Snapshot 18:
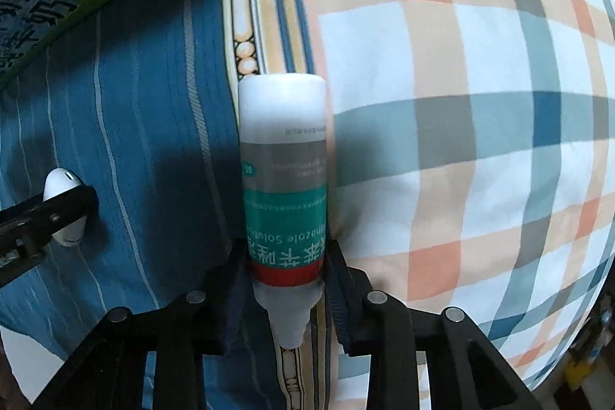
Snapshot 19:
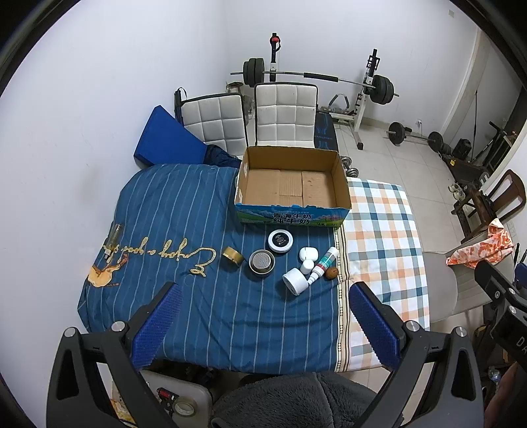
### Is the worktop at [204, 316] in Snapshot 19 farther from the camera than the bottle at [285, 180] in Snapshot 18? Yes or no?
Yes

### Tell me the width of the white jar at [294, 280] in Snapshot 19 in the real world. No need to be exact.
5 cm

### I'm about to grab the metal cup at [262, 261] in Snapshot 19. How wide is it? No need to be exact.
7 cm

